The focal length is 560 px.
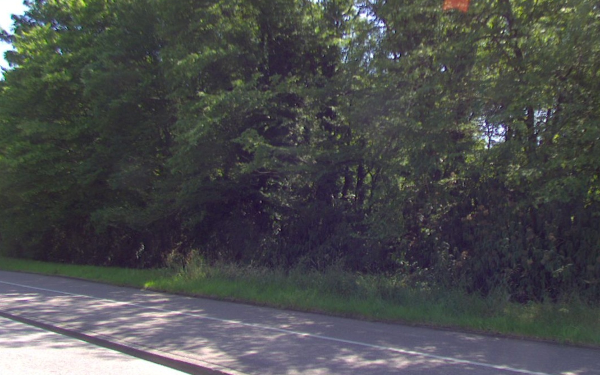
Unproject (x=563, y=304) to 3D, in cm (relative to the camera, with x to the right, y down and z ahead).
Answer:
(504, 217, 1027)

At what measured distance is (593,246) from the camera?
10.8 metres

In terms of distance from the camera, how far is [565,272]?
10002mm

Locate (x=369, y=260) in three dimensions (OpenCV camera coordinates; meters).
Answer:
(2.24, 2.27, 17.58)

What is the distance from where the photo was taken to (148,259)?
1082 inches

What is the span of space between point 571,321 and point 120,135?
21530 mm

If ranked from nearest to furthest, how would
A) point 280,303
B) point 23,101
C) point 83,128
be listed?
1. point 280,303
2. point 83,128
3. point 23,101

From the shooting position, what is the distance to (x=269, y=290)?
45.0ft

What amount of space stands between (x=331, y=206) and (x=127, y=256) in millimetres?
13680

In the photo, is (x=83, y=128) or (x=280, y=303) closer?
(x=280, y=303)

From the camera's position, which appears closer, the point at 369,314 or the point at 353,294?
the point at 369,314

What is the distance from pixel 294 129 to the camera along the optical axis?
2277cm

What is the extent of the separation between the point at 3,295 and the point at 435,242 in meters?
12.1

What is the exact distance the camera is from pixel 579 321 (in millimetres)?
8753

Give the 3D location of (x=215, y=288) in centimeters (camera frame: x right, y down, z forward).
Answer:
(-218, 258, 1468)

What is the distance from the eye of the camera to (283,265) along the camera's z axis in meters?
18.1

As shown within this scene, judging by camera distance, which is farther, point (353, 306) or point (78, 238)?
point (78, 238)

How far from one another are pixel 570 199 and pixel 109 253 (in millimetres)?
24293

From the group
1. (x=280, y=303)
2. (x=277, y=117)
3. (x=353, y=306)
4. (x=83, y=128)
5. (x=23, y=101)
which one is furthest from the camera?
(x=23, y=101)

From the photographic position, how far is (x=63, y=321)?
1092 centimetres

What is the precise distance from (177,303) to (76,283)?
278 inches

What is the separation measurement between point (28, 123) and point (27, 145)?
2.36 meters

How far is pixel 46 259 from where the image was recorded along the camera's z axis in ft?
112
